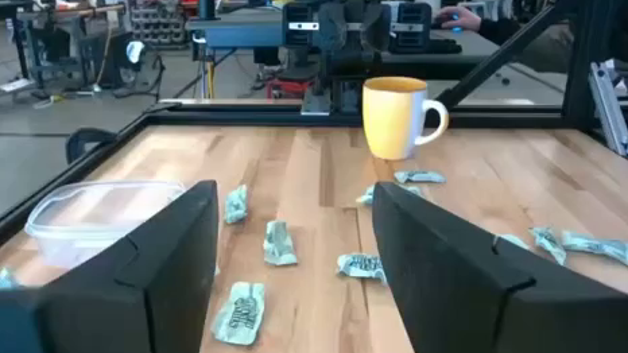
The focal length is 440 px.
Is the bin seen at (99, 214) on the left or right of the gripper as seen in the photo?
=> left
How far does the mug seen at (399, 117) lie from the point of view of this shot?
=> 47.2 centimetres
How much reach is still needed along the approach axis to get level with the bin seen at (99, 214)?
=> 25.2 centimetres
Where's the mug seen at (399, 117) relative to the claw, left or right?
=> right
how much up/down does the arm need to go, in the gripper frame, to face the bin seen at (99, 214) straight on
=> down: 16.0 centimetres
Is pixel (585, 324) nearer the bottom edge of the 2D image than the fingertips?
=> yes
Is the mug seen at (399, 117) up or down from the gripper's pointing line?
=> down
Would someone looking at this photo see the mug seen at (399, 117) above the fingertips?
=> yes
